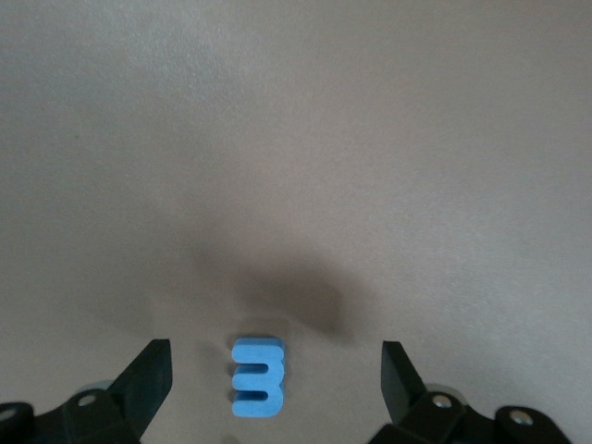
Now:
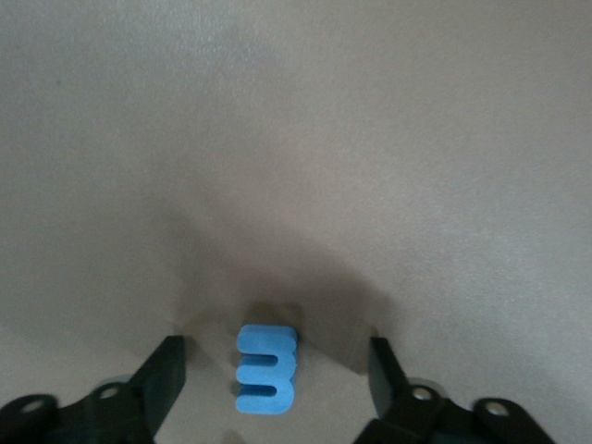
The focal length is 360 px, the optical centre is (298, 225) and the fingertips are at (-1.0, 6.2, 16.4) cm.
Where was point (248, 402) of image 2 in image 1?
[243, 407]
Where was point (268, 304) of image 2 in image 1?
[259, 319]
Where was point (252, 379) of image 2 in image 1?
[246, 386]
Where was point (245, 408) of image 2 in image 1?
[241, 412]
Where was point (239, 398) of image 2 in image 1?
[235, 403]
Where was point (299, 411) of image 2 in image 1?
[288, 413]
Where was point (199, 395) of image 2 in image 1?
[199, 403]
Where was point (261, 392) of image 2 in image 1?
[254, 397]
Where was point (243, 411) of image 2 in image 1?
[239, 415]
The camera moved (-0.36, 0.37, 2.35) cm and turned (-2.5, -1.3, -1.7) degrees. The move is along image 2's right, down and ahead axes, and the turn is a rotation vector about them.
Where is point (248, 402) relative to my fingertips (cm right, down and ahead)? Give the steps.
In image 1: (243, 407)
Lens distortion: small
Corrected for the turn = (243, 407) rotated by (2.5, 1.3, 1.7) degrees = (247, 386)
Shift in y = 386 − 402 = -16 px
Pixels from centre = 386 − 225 = 161 px
Depth = (focal length × move down − pixels from centre × move ahead) / shift = (360 × 0.37 − 161 × 2.35) / (-16) = (133.2 − 378.35) / (-16) = -245.15 / (-16) = 15.3 cm
Right of the camera = (x − centre x) × depth / focal length = (248 − 298) × 15.3 / 360 = -2.1 cm
Down from the camera = (y − centre y) × depth / focal length = (402 − 225) × 15.3 / 360 = 7.5 cm
From the fingertips = (right, down, depth) − fingertips = (-2.1, 7.5, 15.3) − (-1.0, 6.2, 16.4) = (-1.1, 1.3, -1.1) cm
If I closed now, would that point be between the fingertips? maybe
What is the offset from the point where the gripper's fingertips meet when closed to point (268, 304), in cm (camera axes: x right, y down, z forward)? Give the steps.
In image 1: (259, 319)
Lens distortion: small
Corrected for the turn = (259, 319) rotated by (2.5, 1.3, 1.7) degrees = (265, 301)
Shift in x = 265 − 268 = -3 px, too small to triangulate
Depth ≈ 14.7 cm
Right of the camera = (x − centre x) × depth / focal length = (268 − 298) × 14.7 / 360 = -1.2 cm
Down from the camera = (y − centre y) × depth / focal length = (304 − 225) × 14.7 / 360 = 3.2 cm
From the fingertips = (right, down, depth) − fingertips = (-1.2, 3.2, 14.7) − (-1.0, 6.2, 16.4) = (-0.2, -3.0, -1.7) cm
If I closed now, would that point be between the fingertips? no
